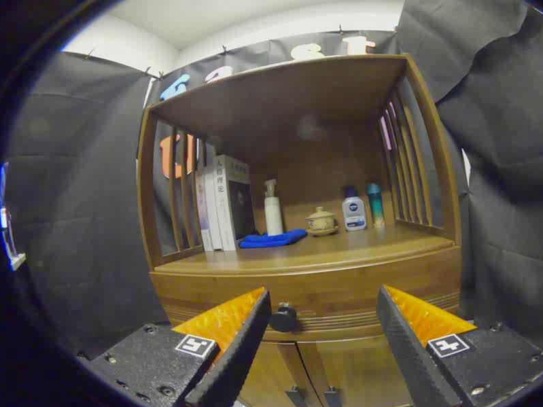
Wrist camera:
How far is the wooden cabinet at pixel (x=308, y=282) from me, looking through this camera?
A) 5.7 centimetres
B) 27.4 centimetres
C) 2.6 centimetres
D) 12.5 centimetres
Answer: B
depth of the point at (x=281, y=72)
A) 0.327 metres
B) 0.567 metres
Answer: A
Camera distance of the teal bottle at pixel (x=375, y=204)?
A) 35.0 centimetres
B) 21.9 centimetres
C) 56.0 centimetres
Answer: C
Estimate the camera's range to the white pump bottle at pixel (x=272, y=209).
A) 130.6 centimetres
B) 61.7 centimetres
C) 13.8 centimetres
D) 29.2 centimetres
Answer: B
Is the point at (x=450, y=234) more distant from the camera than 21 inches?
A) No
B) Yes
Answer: A
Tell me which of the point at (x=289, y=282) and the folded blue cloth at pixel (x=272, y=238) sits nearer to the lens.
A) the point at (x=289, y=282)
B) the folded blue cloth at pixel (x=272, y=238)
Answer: A
